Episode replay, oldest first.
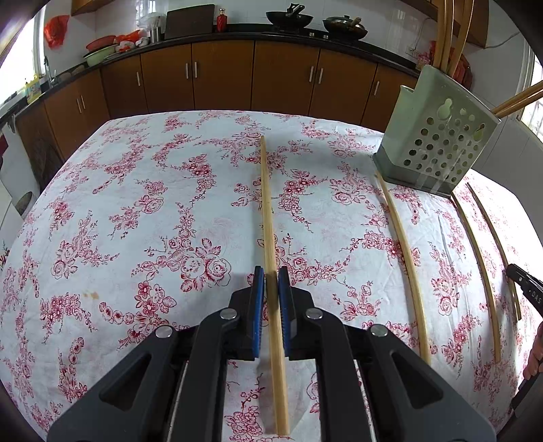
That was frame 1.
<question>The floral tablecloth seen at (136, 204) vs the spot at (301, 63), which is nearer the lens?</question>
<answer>floral tablecloth seen at (136, 204)</answer>
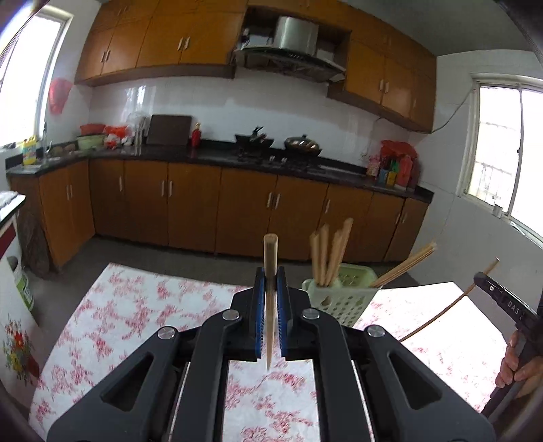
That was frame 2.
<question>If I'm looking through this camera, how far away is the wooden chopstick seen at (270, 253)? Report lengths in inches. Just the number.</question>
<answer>4.2</answer>
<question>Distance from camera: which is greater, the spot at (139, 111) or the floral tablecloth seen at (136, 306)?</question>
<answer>spot at (139, 111)</answer>
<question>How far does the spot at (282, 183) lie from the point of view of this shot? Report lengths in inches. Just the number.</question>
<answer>56.0</answer>
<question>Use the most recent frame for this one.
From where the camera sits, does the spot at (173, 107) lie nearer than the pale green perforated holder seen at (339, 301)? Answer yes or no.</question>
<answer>no</answer>
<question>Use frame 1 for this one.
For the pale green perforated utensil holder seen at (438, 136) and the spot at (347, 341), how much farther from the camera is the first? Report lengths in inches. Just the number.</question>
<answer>3.8</answer>
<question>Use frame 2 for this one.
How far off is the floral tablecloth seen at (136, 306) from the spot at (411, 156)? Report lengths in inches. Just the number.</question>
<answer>92.9</answer>
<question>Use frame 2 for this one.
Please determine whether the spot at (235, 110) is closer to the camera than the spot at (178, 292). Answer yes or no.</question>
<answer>no</answer>
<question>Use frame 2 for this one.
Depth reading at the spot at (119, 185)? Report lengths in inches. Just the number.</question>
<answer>49.5</answer>
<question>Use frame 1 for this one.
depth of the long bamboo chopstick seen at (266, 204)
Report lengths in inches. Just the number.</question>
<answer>6.5</answer>
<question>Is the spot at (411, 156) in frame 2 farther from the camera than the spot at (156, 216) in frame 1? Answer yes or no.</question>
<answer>yes</answer>
